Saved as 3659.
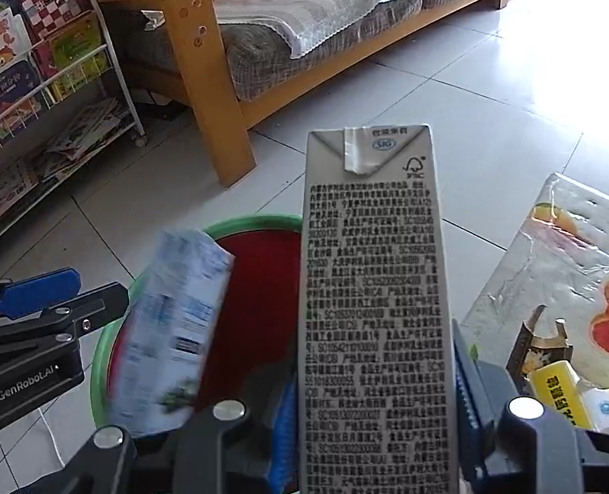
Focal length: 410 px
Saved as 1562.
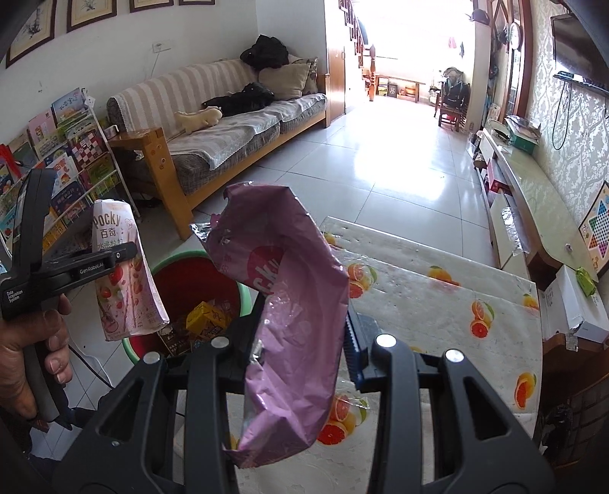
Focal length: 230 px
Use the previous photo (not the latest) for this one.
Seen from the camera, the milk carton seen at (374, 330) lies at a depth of 4 inches.
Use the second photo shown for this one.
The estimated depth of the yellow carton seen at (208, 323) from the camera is 14 inches.
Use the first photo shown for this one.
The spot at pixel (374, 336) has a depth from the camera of 4 inches.
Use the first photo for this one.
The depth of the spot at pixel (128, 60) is 52 inches.
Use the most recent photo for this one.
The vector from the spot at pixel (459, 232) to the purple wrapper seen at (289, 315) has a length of 52 inches.
